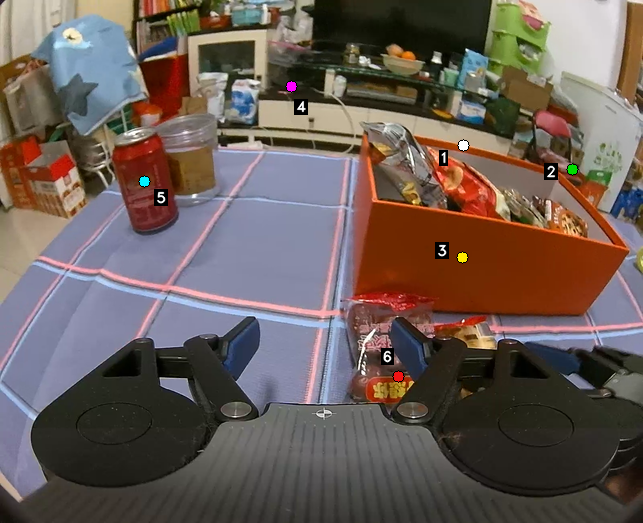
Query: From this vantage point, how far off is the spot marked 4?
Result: 1.496 m
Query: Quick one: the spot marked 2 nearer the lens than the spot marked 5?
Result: no
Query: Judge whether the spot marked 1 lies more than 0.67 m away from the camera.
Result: no
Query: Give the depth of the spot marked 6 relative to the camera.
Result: 0.181 m
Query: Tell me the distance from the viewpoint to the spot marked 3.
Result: 0.211 m
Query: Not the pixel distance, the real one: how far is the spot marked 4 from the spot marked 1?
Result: 1.470 m
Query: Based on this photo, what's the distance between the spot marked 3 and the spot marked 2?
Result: 1.491 m
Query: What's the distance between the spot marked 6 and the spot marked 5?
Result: 0.302 m
